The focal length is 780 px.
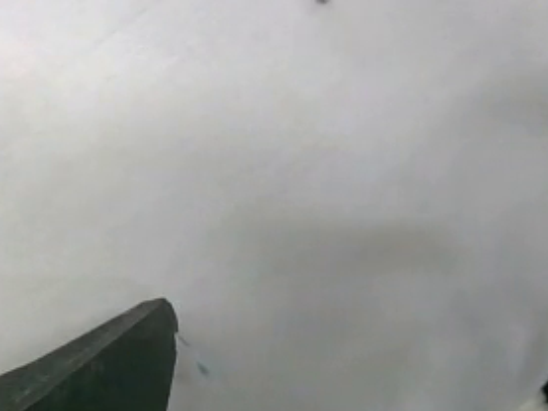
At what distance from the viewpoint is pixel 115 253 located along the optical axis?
0.16 metres

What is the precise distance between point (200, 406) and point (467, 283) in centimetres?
7.2

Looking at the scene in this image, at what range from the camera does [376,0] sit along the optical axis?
0.551ft

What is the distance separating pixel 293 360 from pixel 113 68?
7.4 cm

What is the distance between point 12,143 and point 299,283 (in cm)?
6.4

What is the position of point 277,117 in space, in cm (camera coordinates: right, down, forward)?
(0.1, -1.8, 16.6)

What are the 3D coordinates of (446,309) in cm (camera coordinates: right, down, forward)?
(4.4, 2.7, 19.4)

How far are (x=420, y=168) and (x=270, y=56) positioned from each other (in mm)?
43

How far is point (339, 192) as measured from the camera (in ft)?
0.56

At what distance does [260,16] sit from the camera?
0.16 metres

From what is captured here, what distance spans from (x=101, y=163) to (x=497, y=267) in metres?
0.10

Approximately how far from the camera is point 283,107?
166mm

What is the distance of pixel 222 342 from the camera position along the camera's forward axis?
0.17 m

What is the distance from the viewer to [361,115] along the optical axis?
0.17m

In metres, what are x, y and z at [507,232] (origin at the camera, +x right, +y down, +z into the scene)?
(0.059, 0.007, 0.191)

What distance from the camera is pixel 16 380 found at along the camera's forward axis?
0.11 m

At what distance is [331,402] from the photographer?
0.617ft
